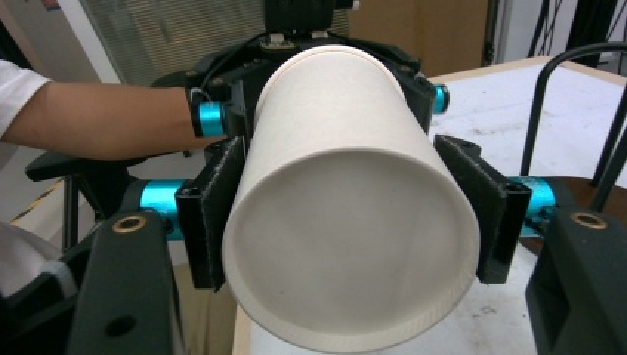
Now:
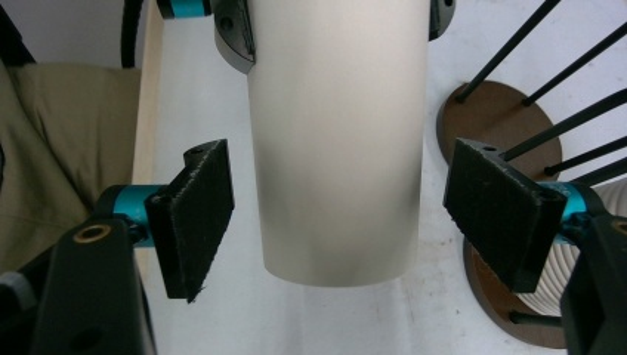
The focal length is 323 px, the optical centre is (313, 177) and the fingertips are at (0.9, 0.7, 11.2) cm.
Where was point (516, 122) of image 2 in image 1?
[596, 201]
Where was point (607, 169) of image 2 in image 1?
out of view
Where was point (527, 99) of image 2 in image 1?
[592, 182]
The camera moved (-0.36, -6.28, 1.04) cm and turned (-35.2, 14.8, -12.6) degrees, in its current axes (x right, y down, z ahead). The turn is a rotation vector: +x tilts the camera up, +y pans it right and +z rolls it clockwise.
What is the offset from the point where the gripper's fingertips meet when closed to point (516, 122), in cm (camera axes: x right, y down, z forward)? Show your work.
Match in image 1: (596, 201)
Lens distortion: small
With the camera's turn undone = (596, 201) rotated by (35.2, -14.8, 12.6) degrees = (501, 52)
Parallax in y = 52 - 122 = -70 px
Pixels from centre = 52 - 177 = -125 px
Depth = (focal length * move down - pixels from centre * move ahead) / parallax = (323 * (-6.28) - (-125) * 1.04) / (-70) = (-2028.44 - (-130)) / (-70) = -1898.44 / (-70) = 27.1 cm
Right of the camera: about 17.3 cm
Down from the camera: about -4.7 cm
From the fingertips = (right, down, depth) - fingertips = (17.3, -4.7, 27.1) - (0.9, 0.7, 11.2) = (16.4, -5.4, 15.9) cm
Between the fingers? no
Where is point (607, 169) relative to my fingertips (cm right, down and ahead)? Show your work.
Match in image 1: out of view, so can't triangulate
Estimated depth: about 14.8 cm
Right of the camera = (x - centre x) * depth / focal length = (607 - 313) * 14.8 / 323 = 13.5 cm
Down from the camera = (y - centre y) * depth / focal length = (169 - 177) * 14.8 / 323 = -0.4 cm
From the fingertips = (right, down, depth) - fingertips = (13.5, -0.4, 14.8) - (0.9, 0.7, 11.2) = (12.6, -1.1, 3.6) cm
Between the fingers? no
